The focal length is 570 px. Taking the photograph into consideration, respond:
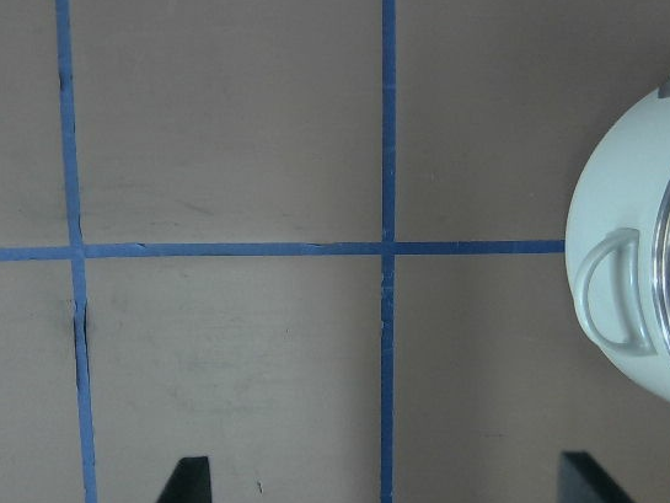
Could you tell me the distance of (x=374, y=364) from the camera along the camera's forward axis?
0.447 meters

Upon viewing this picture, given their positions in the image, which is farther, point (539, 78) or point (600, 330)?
point (539, 78)

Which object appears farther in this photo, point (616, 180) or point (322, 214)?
point (322, 214)

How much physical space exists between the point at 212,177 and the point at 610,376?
0.348 metres

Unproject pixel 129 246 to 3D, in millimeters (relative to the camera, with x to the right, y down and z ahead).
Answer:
(-158, -4, 437)

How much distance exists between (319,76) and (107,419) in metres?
0.315

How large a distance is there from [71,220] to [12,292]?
7.4cm

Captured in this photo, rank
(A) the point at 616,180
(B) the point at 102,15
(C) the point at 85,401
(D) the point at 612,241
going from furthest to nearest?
(C) the point at 85,401 → (B) the point at 102,15 → (A) the point at 616,180 → (D) the point at 612,241

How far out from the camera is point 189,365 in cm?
44.7

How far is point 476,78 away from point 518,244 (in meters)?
0.129

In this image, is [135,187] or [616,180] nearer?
[616,180]

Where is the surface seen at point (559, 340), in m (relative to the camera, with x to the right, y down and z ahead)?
(0.177, 0.070, 0.445)

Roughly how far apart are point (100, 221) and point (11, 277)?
8.3 centimetres

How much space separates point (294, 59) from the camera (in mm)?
423

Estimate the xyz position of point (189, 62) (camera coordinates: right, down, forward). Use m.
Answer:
(-0.107, -0.140, 0.423)

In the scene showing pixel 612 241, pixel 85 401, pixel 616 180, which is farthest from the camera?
pixel 85 401

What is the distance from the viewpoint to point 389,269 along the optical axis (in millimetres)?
439

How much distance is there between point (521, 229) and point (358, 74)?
0.560 feet

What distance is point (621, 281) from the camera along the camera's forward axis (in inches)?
13.04

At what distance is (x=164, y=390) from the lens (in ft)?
1.473

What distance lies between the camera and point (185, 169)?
431 millimetres

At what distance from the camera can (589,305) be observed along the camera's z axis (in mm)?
364

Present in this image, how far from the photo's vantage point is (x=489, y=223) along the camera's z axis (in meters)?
0.436
